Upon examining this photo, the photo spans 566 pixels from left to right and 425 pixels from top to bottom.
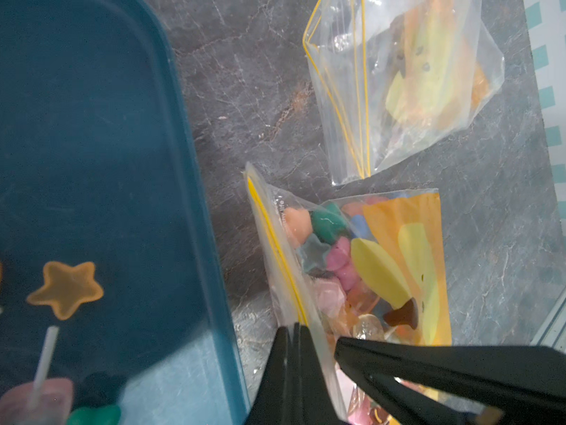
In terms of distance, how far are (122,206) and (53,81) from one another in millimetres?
54

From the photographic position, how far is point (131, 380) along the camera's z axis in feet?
0.36

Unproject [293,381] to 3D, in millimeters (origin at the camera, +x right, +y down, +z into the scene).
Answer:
(3, 46, 71)

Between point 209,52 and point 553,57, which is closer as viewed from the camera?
point 209,52

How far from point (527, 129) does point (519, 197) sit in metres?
0.10

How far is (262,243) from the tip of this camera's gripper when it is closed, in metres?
0.06

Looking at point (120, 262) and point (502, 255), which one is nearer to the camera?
point (120, 262)

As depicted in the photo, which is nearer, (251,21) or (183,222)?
(183,222)

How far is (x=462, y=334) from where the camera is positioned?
0.779 ft

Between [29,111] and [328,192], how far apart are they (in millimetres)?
152

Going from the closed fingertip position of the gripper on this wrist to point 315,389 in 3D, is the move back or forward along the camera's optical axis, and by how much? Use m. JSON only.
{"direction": "back", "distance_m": 0.032}

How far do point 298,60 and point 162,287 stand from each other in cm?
15.3

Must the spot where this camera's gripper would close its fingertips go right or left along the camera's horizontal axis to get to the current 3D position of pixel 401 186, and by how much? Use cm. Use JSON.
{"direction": "right", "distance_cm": 9.8}

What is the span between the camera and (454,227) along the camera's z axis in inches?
9.25

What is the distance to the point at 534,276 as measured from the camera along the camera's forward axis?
0.32 meters

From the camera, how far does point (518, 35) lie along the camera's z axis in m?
0.32

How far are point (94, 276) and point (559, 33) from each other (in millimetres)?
615

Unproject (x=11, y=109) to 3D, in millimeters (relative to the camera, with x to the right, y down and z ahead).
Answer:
(-105, -38, 95)

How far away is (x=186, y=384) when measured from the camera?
122 millimetres

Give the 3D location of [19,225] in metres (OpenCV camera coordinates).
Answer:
(-0.102, 0.004, 0.095)

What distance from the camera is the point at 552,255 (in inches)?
13.79

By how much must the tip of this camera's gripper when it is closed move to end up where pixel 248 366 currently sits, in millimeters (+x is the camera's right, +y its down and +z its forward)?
(-23, 35, 43)

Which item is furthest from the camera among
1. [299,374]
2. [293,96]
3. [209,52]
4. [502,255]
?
[502,255]

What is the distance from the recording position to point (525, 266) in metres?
0.31

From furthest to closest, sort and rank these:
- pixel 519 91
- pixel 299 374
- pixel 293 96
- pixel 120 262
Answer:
pixel 519 91 → pixel 293 96 → pixel 120 262 → pixel 299 374

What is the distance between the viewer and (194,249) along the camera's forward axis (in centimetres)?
12.4
